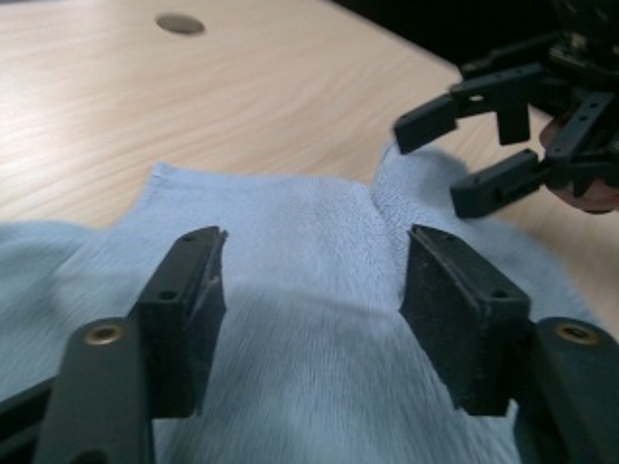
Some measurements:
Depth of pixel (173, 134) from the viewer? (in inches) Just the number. 11.6
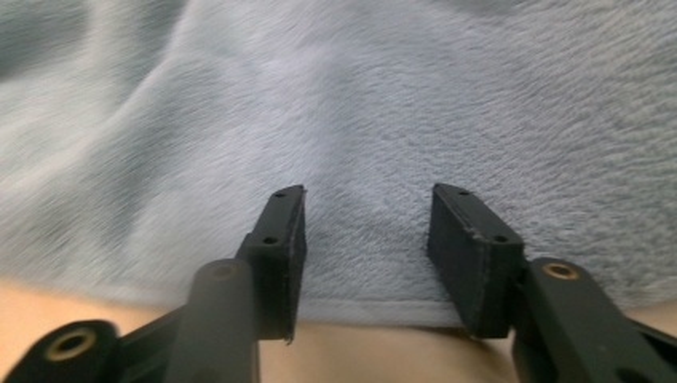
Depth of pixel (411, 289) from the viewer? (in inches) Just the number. 3.9
